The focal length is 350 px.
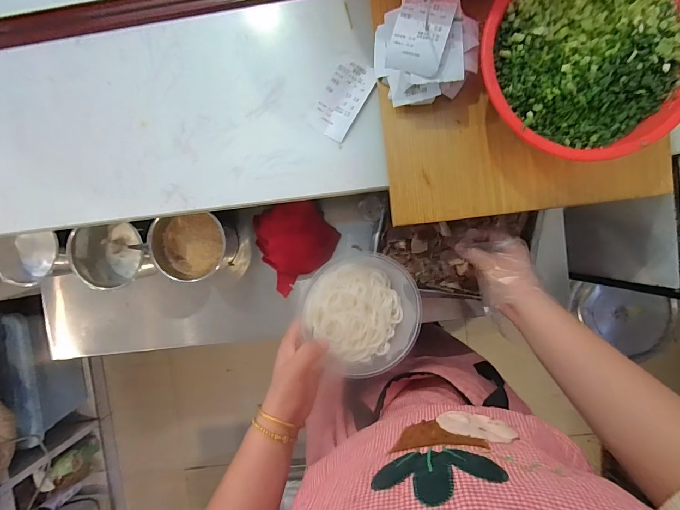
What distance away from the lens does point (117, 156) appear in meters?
0.468

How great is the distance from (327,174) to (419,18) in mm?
196

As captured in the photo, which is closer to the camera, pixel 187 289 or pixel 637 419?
pixel 637 419

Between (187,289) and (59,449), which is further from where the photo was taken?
(59,449)

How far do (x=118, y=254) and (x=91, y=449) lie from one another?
1069 millimetres

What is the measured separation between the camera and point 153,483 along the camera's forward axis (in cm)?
132.4

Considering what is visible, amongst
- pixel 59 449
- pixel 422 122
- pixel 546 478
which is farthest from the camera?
pixel 59 449

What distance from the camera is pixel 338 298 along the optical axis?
16.83 inches

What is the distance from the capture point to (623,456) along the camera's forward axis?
0.339m

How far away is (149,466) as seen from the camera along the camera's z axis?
1.332 metres

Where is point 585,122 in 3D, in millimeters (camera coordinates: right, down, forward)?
(250, -135, 358)

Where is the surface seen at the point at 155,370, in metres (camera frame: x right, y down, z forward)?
(-0.704, 0.442, 1.339)

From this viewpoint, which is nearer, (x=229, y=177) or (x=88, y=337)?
(x=229, y=177)

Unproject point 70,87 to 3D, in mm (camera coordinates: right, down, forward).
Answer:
(-350, -217, 455)

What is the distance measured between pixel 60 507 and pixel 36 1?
4.767 ft

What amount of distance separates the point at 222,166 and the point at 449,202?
0.962 feet

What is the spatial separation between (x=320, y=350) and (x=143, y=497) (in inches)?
55.44

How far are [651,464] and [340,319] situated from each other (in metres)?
0.324

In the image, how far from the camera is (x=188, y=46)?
0.448 metres

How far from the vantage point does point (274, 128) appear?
1.493 feet

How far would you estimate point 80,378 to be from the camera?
1254 mm

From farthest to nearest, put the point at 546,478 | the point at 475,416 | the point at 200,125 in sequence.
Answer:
1. the point at 200,125
2. the point at 475,416
3. the point at 546,478

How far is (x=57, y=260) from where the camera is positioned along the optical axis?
0.517m
